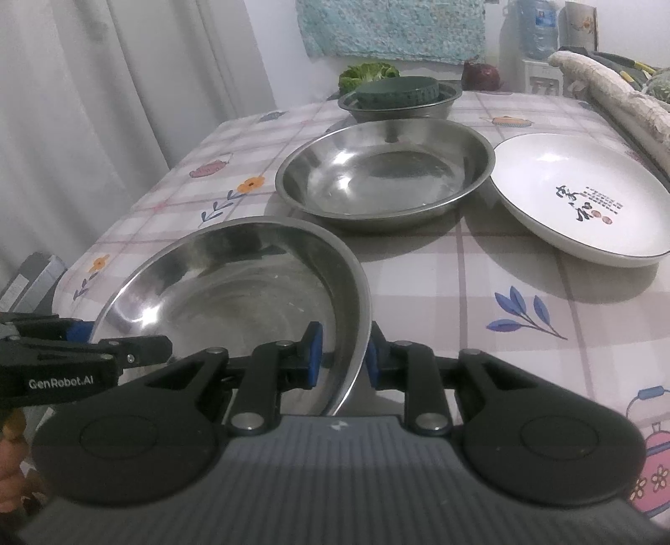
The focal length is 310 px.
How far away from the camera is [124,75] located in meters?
0.917

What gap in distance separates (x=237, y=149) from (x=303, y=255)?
1.228ft

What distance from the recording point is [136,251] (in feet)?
1.009

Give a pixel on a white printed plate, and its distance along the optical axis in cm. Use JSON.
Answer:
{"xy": [582, 197], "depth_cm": 20.7}

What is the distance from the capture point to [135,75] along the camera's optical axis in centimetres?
98.4

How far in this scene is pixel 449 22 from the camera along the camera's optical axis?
1499 millimetres

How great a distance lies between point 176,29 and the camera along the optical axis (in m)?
1.140

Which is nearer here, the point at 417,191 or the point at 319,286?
the point at 319,286

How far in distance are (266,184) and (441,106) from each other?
8.92 inches

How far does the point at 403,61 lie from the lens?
1789 mm

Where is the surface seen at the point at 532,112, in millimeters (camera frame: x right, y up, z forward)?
(300, 222, 385)

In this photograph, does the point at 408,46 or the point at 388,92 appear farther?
the point at 408,46

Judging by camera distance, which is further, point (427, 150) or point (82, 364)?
point (427, 150)

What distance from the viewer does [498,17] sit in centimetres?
135.7

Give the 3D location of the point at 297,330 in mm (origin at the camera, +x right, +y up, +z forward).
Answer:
(-24, -42, 167)

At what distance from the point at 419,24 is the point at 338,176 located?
1947mm

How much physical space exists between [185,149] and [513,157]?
154.1 centimetres

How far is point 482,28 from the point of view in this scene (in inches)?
56.93
